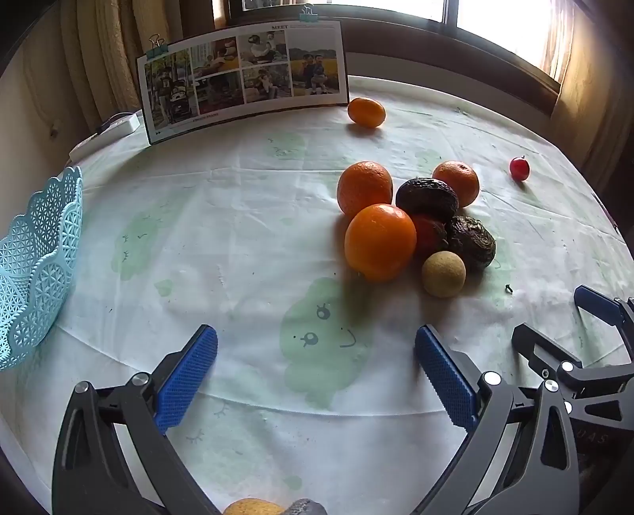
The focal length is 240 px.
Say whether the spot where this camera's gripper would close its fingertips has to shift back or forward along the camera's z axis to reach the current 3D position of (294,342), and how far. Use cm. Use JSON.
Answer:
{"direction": "back", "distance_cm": 1.8}

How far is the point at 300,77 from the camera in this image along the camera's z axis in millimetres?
266

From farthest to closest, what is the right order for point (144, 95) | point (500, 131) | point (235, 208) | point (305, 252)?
point (500, 131)
point (144, 95)
point (235, 208)
point (305, 252)

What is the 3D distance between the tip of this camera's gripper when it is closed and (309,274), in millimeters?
27

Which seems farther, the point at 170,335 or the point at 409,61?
the point at 409,61

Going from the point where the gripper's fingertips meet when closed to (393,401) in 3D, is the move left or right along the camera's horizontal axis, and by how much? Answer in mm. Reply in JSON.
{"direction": "right", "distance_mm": 36}

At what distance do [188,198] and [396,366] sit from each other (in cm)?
19.1

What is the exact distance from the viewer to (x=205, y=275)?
0.134 m

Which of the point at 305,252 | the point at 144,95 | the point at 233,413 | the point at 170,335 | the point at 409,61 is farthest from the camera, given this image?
the point at 409,61

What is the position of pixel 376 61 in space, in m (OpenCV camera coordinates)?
(0.172, -0.555, 0.500)

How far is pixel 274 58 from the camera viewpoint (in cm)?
24.1

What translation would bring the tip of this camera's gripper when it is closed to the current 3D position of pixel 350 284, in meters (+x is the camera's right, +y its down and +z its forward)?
(0.020, -0.022, 0.000)

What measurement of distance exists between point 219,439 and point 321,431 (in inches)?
1.88

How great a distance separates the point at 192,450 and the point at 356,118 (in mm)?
320

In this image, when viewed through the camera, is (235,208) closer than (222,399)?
No

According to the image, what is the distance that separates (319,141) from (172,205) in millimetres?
153

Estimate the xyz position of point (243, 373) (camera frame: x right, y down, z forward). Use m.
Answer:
(-0.034, 0.054, 0.103)

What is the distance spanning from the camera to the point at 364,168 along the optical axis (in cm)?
13.9

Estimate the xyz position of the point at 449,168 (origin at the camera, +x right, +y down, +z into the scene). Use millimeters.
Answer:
(102, -70, 156)

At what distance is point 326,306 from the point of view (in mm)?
123

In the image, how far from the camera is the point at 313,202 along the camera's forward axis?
17.0 centimetres

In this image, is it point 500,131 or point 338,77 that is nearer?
point 338,77

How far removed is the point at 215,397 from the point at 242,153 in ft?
0.688

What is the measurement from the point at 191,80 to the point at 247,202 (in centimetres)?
23.4

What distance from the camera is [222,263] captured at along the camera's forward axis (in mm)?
140

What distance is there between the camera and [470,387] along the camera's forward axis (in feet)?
0.200

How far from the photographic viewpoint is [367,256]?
116 millimetres
